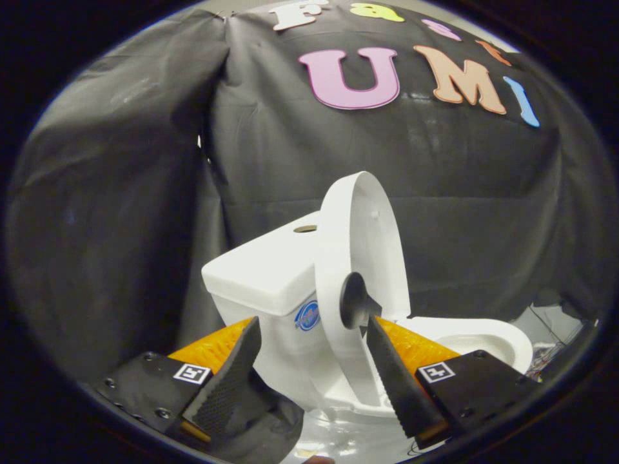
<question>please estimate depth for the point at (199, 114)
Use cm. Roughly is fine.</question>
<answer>48 cm</answer>
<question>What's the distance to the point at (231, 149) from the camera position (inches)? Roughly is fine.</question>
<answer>22 in</answer>
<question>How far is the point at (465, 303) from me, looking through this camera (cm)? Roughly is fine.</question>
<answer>67 cm</answer>
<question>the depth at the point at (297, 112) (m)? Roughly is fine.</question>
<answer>0.55 m</answer>
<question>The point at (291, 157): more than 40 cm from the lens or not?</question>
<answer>yes</answer>
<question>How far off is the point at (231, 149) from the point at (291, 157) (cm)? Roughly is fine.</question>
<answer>19 cm</answer>
